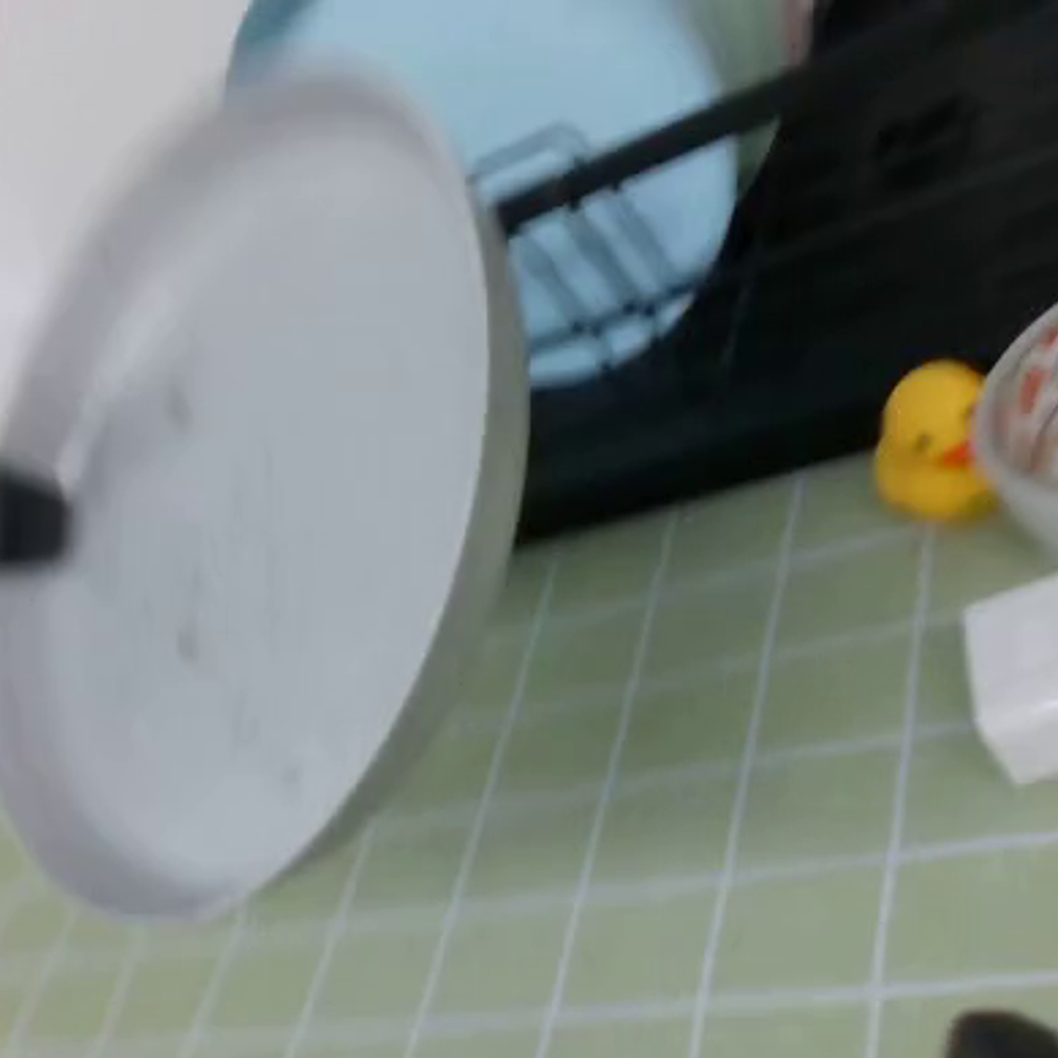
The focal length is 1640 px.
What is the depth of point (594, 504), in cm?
55.9
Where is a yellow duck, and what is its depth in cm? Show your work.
Location: (928, 433)
Edge pixels: (923, 367), (937, 521)
Apparent size = √((937 - 923)² + (521 - 367)²) = 155 px
Physical size ≈ 4.4 cm
Distance = focal length · physical size / apparent size = 1640 · 4.4 / 155 = 46.6 cm
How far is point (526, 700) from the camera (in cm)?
52.4
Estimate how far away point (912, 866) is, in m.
0.40
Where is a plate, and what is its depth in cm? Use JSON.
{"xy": [246, 518], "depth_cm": 37.8}
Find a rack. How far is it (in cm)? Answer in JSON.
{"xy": [1007, 243], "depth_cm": 48.6}
